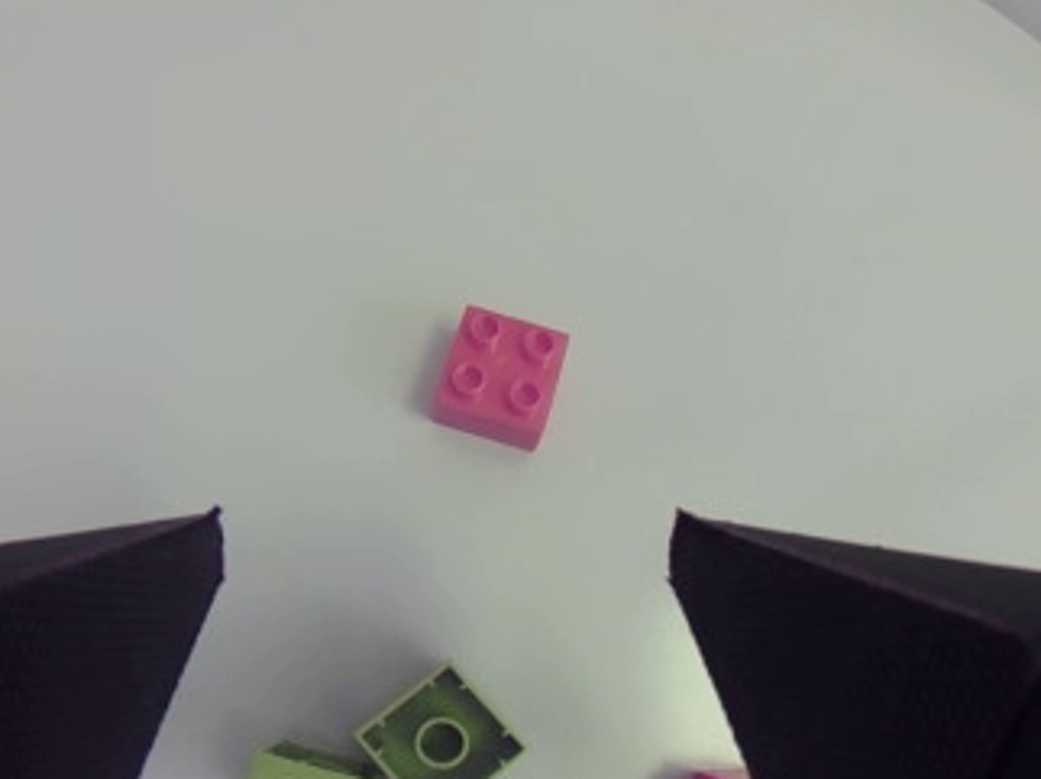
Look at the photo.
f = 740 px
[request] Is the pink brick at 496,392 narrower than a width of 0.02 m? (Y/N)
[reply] N
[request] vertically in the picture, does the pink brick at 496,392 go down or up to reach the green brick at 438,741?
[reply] down
